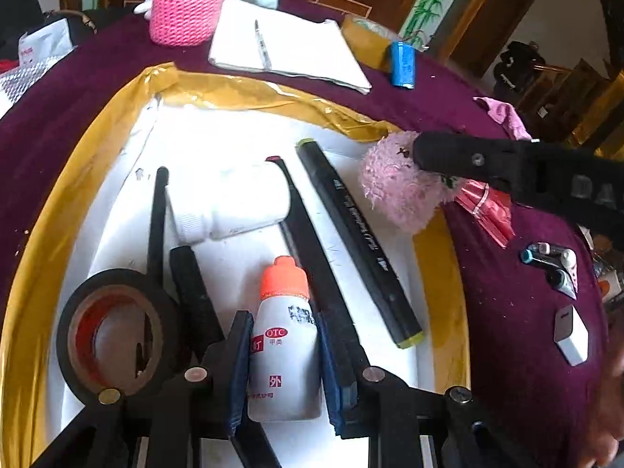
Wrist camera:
Which of the two, the long black marker seen at (372, 263) or the orange cap, is further from the camera?
a: the orange cap
b: the long black marker

b: the long black marker

Determine whether the long black marker seen at (372, 263) is narrower than 38 millimetres.
a: No
b: Yes

b: Yes

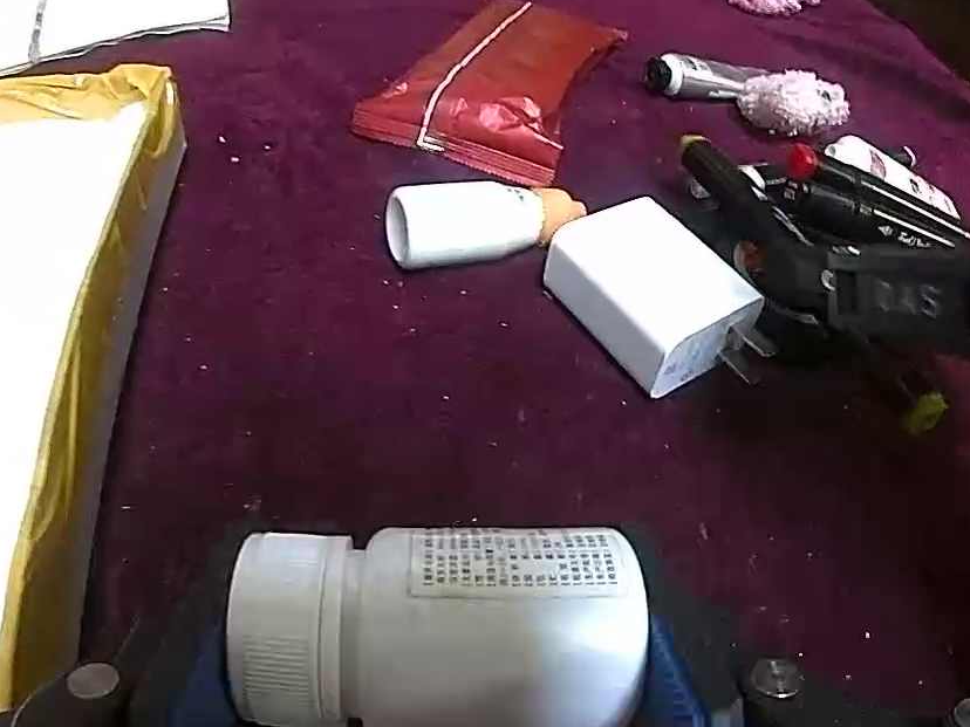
Determine whether the white rectangular charger block seen at (658, 300) is narrower than 110 millimetres.
a: Yes
b: No

a: Yes

